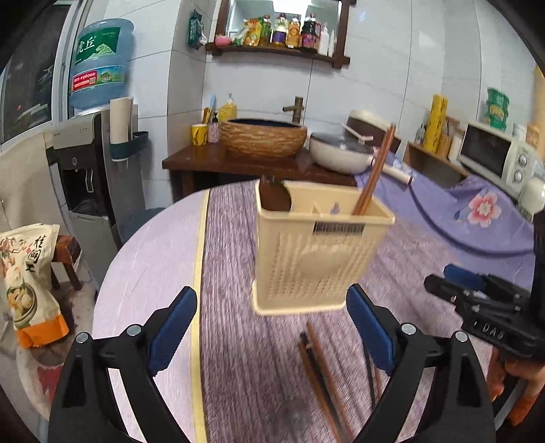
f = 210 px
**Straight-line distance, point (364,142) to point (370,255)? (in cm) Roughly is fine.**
76

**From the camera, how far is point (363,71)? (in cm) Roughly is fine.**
85

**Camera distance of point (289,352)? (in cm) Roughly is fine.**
22

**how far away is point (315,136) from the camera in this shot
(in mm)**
800

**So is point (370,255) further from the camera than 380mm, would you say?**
Nope.

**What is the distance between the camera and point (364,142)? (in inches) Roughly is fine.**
31

